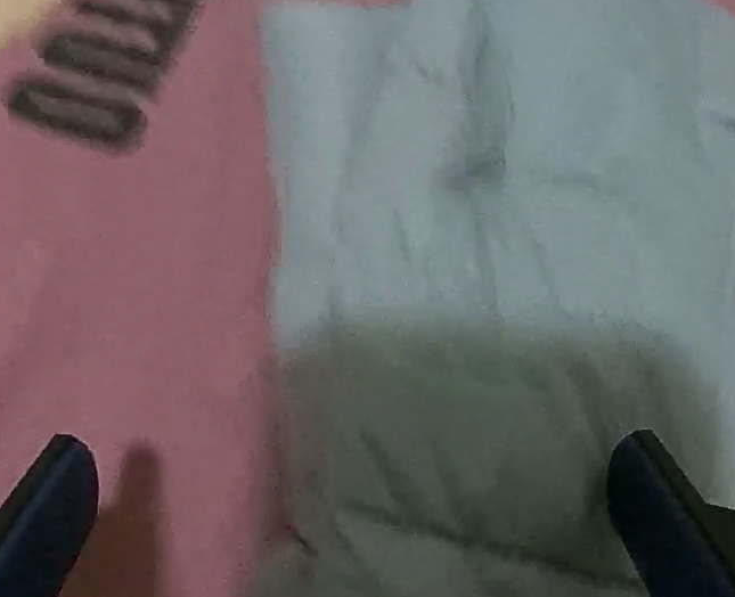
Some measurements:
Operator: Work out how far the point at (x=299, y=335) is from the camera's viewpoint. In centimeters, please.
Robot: I'd estimate 14.7 cm.
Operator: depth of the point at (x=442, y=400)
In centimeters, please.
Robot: Estimated at 13.5 cm.
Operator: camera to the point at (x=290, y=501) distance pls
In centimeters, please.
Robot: It's roughly 13.5 cm from the lens.
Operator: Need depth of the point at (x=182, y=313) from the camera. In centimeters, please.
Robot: About 15.2 cm from the camera.
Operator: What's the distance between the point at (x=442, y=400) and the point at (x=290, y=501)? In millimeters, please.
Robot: Estimated: 36 mm.
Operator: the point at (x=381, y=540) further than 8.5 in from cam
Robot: nope
